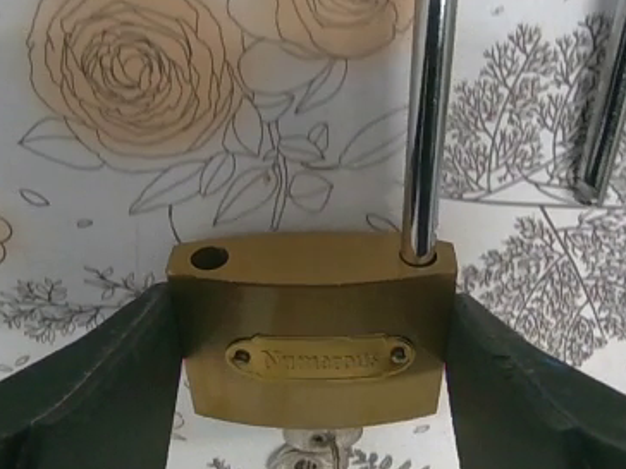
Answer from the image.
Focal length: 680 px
Of the spot at pixel x=219, y=59 and the spot at pixel x=544, y=438, the more distant from the viewpoint is the spot at pixel x=219, y=59.
The camera is separated from the spot at pixel x=74, y=301 by 15.1 cm.
The camera's distance to the spot at pixel x=122, y=165 comes out to 13.5 cm.
Along the camera's viewing axis, the spot at pixel x=251, y=337 is 13.7 cm out.
The distance between the lens and the spot at pixel x=623, y=299 is 16.1 cm.
Looking through the camera, the spot at pixel x=296, y=60 is about 12.5 cm away.
